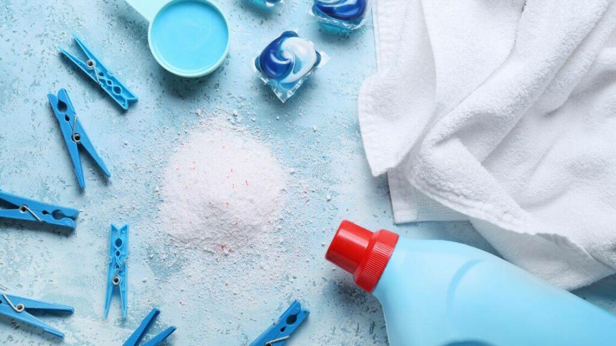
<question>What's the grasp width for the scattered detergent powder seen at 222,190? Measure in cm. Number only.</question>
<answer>9.4</answer>
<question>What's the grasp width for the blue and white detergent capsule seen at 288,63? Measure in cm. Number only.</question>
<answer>4.6</answer>
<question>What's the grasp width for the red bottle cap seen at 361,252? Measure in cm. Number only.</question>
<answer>4.1</answer>
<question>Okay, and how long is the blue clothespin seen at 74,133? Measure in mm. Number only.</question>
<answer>73</answer>
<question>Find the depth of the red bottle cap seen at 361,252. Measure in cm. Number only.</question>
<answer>45.6</answer>
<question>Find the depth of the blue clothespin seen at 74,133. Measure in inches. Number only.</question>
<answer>19.7</answer>
